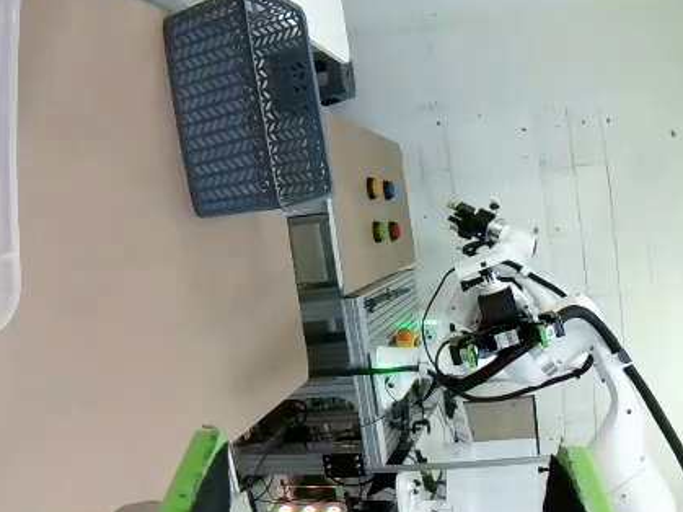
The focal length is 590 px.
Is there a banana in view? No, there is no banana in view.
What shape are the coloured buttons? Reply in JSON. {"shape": "round"}
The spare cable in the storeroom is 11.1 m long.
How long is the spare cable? 11.1 m
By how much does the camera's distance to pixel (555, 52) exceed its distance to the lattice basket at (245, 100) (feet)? Approx. 9.1 feet.
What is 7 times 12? Seven times twelve is 84.
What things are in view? In view are a dark plastic basket, a brown tabletop, coloured buttons, white robot arms, black cables, a metal frame and green-tipped gripper fingers.
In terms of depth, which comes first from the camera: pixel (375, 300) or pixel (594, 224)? Pixel (375, 300).
